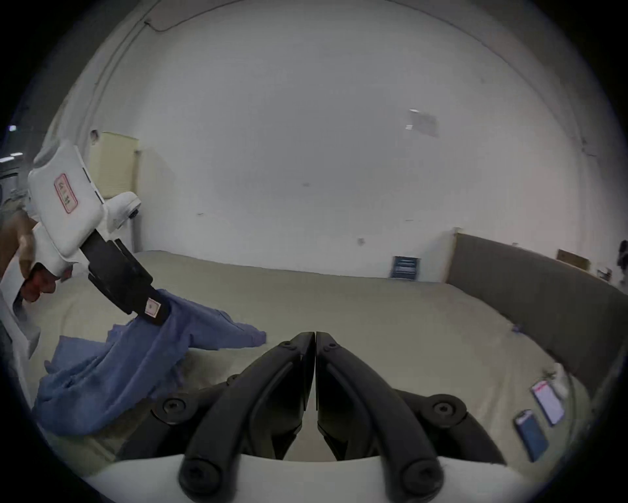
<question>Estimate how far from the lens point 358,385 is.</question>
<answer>0.056 meters</answer>
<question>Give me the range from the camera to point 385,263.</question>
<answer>1.024 meters</answer>
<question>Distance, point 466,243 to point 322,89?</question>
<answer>1.198 meters</answer>
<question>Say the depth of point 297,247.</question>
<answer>1.012 meters</answer>
